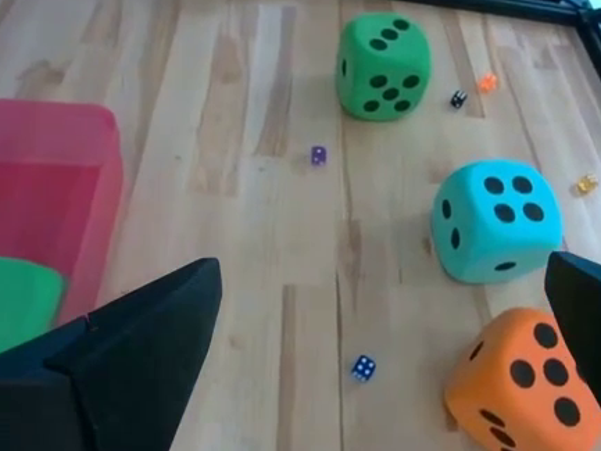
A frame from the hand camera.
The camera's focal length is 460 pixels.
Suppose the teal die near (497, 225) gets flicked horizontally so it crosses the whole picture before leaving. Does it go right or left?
left
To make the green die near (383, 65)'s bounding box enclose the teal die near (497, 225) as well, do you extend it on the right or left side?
right
